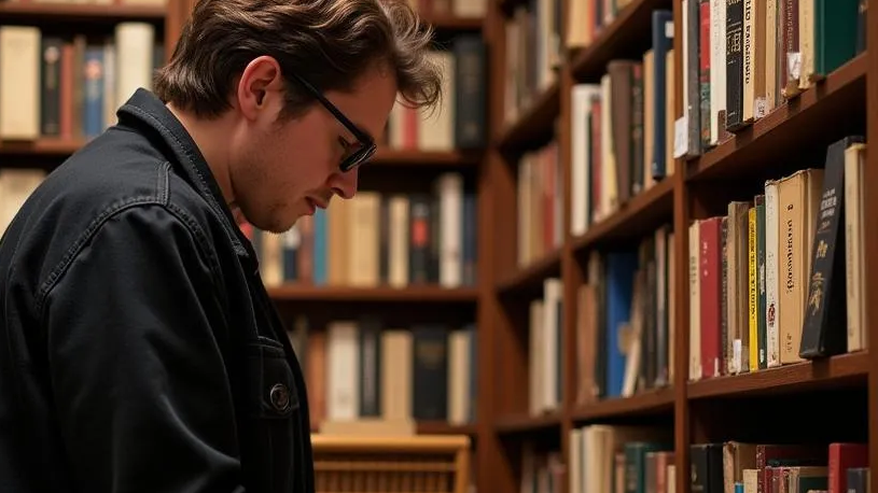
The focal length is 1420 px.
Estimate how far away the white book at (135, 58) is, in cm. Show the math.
Edge pixels: (122, 22), (122, 104)
Real size ≈ 19.9 cm
Size in pixels = 104 - 22 = 82 px
Depth = focal length × real size / size in pixels = 1420 × 19.9 / 82 = 344.6 cm
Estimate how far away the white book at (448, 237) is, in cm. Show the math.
Edge pixels: (450, 174), (449, 287)
Real size ≈ 28.3 cm
Size in pixels = √((450 - 449)² + (287 - 174)²) = 113 px
Depth = focal length × real size / size in pixels = 1420 × 28.3 / 113 = 355.6 cm
